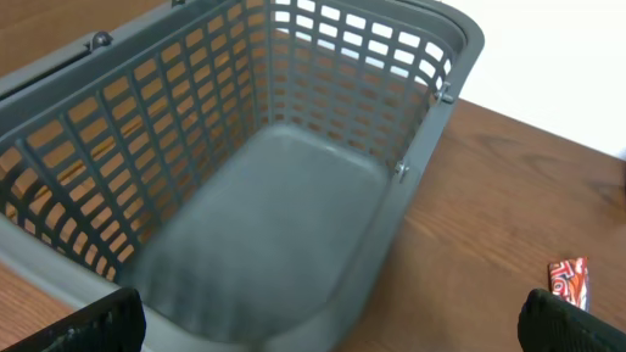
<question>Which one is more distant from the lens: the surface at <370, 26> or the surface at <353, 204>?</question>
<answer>the surface at <353, 204></answer>
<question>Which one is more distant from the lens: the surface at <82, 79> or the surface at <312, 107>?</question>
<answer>the surface at <312, 107></answer>
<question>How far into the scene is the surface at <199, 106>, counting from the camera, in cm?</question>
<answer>48.7 centimeters</answer>
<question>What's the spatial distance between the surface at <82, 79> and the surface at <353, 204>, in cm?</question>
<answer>36.0 centimeters</answer>
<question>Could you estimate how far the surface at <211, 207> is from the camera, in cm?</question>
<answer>54.3 centimeters</answer>
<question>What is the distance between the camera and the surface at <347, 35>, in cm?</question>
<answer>51.5 centimeters</answer>
